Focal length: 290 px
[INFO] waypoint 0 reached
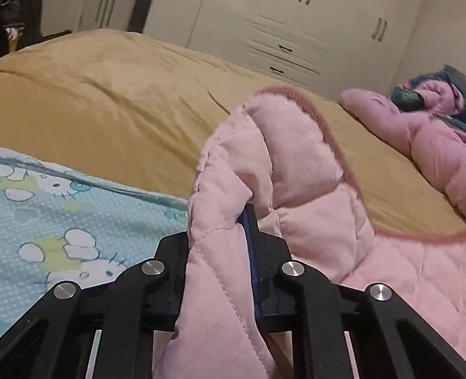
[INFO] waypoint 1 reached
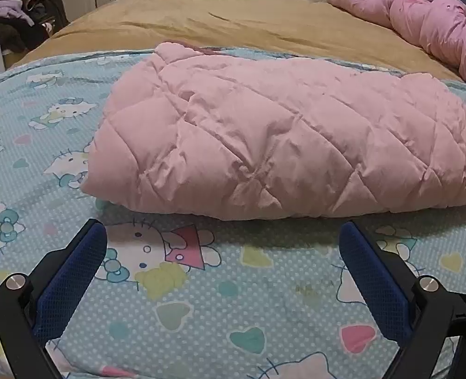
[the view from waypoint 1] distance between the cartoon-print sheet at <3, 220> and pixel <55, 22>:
203.0 cm
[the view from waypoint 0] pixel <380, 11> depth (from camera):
200.0 cm
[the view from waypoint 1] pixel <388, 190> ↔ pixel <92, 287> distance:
29.5 cm
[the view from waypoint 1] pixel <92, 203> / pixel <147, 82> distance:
15.2 cm
